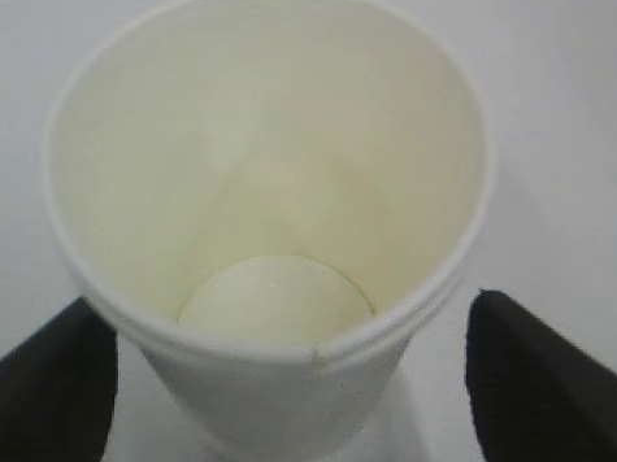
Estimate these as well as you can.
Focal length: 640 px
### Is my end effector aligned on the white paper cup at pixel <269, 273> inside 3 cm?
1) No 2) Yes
2

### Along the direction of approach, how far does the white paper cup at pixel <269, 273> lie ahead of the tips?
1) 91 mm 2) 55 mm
2

